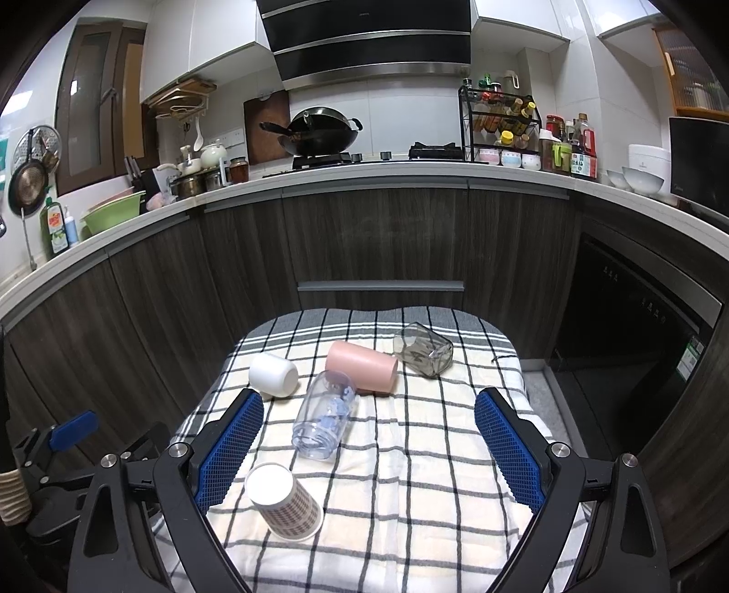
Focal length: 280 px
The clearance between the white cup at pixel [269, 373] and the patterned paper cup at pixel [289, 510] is 18.3 cm.
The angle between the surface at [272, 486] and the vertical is 85 deg.
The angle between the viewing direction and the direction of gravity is 64 deg.
